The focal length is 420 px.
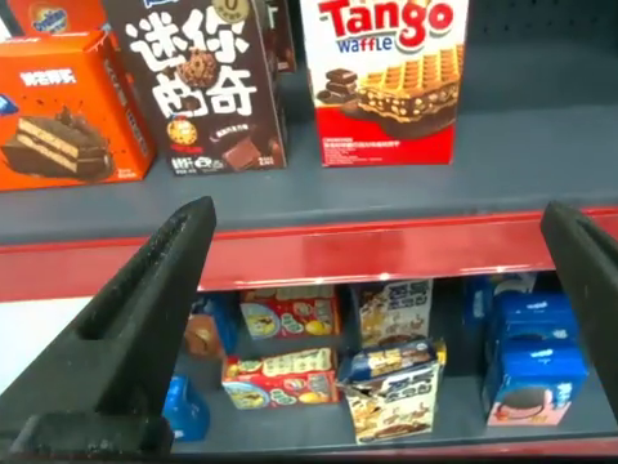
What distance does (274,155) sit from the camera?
0.322 m

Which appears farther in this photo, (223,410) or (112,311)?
(223,410)

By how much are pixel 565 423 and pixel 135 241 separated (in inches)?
23.22

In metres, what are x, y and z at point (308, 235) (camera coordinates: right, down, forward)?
(0.001, 0.002, 0.282)

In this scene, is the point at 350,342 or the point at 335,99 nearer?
the point at 335,99

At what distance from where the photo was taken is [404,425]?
1.752ft

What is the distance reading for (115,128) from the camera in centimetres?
31.2

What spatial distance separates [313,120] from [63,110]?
0.187m

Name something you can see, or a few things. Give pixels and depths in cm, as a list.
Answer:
- orange cake box (23, 110): 30.7 cm
- waffle box (386, 77): 27.6 cm
- brown biscuit box (198, 84): 28.6 cm

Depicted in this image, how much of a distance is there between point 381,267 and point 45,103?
0.252 metres

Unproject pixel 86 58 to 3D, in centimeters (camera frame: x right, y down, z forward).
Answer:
(-13.9, -10.9, 28.2)

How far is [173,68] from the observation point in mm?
282

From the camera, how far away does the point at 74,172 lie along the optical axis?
33.9 cm

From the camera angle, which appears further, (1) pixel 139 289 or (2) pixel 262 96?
(2) pixel 262 96

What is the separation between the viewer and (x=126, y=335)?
8.2 cm

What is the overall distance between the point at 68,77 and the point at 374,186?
8.38 inches

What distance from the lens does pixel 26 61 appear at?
0.934ft

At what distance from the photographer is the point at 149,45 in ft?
0.896
